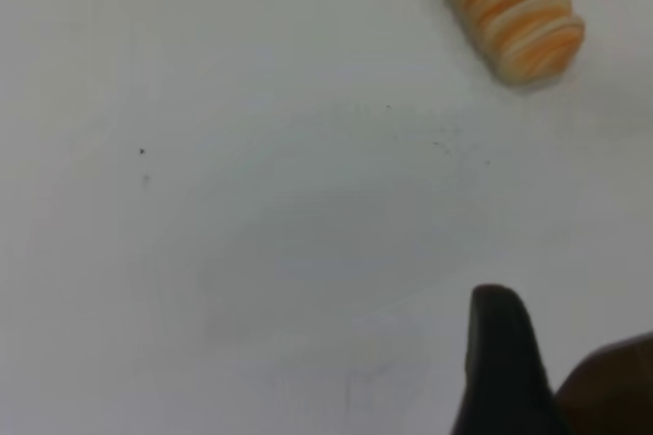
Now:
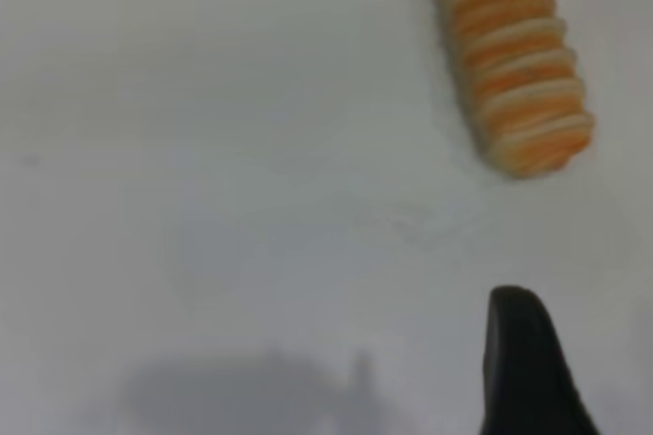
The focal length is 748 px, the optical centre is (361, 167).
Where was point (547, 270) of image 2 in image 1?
[573, 149]
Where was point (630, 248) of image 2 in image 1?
[642, 120]
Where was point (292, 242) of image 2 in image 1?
[360, 168]
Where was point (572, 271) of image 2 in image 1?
[595, 146]
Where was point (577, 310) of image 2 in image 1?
[606, 174]
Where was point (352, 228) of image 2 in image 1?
[405, 150]
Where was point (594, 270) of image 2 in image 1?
[614, 142]
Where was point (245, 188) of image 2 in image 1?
[317, 138]
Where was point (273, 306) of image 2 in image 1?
[354, 215]
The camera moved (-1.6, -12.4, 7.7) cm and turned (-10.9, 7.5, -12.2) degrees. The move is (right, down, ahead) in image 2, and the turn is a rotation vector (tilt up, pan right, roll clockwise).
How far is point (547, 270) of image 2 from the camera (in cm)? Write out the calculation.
In image 1: (573, 149)
Lens distortion: small
With the camera's turn undone = (573, 149) rotated by (10.9, -7.5, 12.2) degrees = (488, 43)
Shift in y = 43 - 270 = -227 px
Pixels from centre = 43 - 167 = -124 px
Depth = (focal length * move down - pixels from centre * move ahead) / shift = (748 * (-12.4) - (-124) * 7.7) / (-227) = (-9275.2 - (-954.8)) / (-227) = -8320.4 / (-227) = 36.7 cm
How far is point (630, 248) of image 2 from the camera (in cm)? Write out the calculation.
In image 1: (642, 120)
Lens distortion: small
With the camera's turn undone = (642, 120) rotated by (10.9, -7.5, 12.2) degrees = (559, 30)
Shift in y = 30 - 248 = -218 px
Pixels from centre = 30 - 167 = -137 px
Depth = (focal length * move down - pixels from centre * move ahead) / shift = (748 * (-12.4) - (-137) * 7.7) / (-218) = (-9275.2 - (-1054.9)) / (-218) = -8220.3 / (-218) = 37.7 cm
